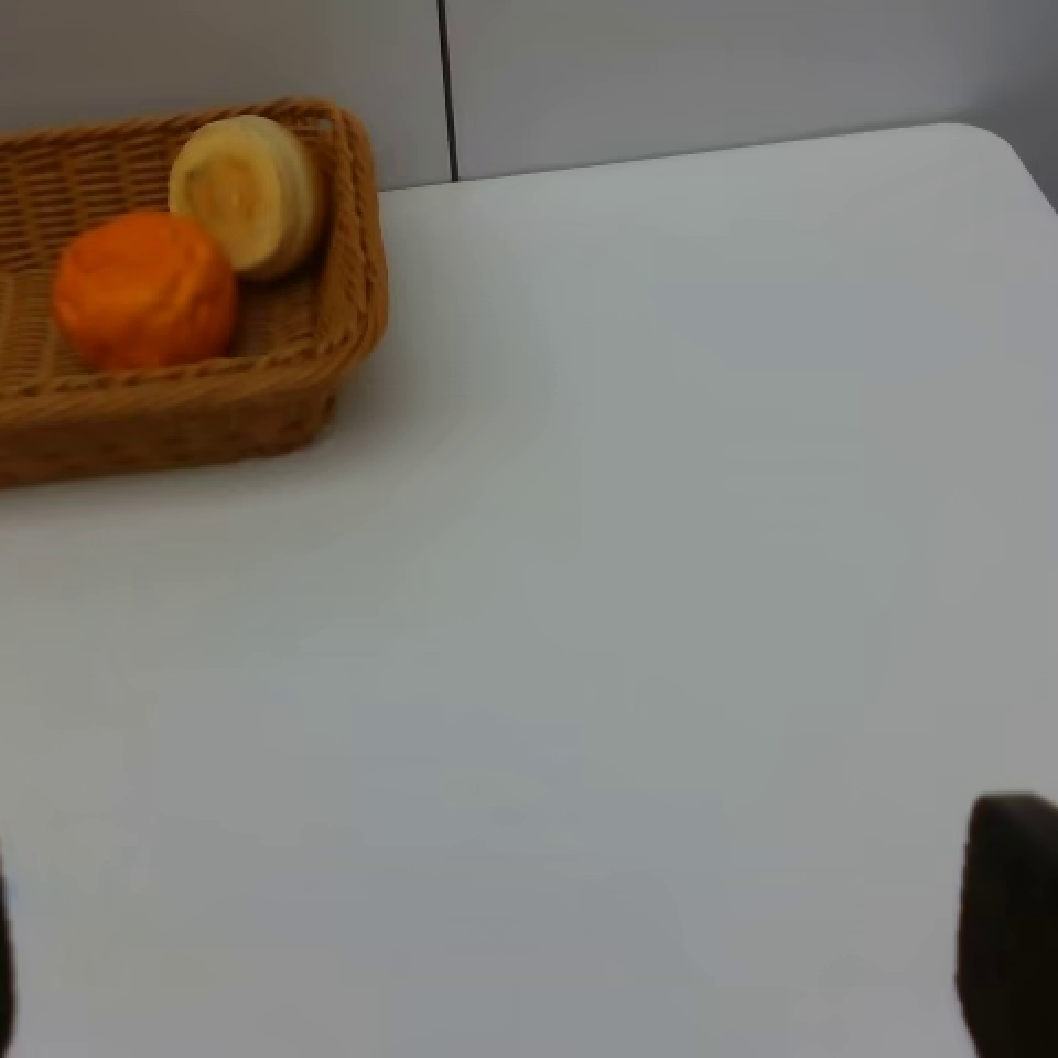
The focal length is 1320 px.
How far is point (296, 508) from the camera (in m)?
0.528
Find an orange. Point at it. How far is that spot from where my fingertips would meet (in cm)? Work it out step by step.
Where the fingertips would meet: pixel (487, 878), depth ≈ 12.0 cm
Orange: pixel (144, 285), depth ≈ 52.8 cm
Ahead = object depth − fingertip depth = 52.8 − 12.0 = 40.8 cm
Right of the fingertips ≈ -12.0 cm
Down from the fingertips ≈ -13.1 cm
Straight-line distance = √(ahead² + right² + down²) = √(40.8² + (-12.0)² + (-13.1)²) = 44.5 cm
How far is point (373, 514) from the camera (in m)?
0.521
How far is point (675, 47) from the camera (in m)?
0.638
